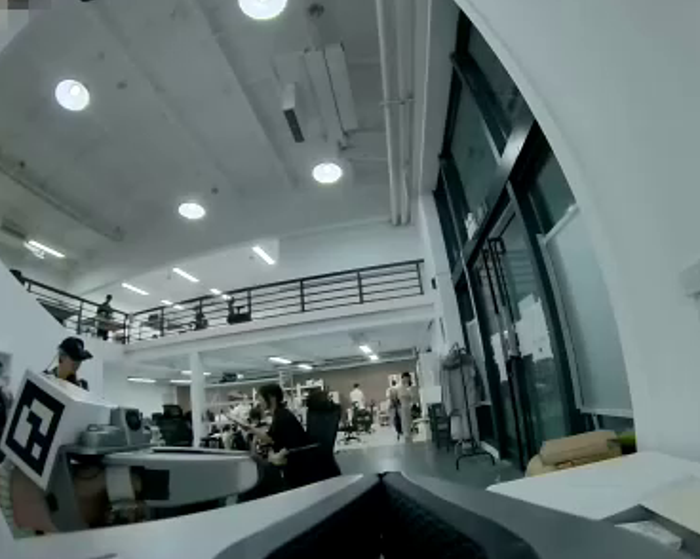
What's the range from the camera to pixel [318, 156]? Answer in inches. 203.7 inches.
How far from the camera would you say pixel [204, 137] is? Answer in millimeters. 4508 millimeters.
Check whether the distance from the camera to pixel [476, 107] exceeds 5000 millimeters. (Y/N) N.
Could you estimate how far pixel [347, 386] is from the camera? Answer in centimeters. 497.3 centimeters.
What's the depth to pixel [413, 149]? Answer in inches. 178.5 inches.
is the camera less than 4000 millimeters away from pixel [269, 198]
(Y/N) N.
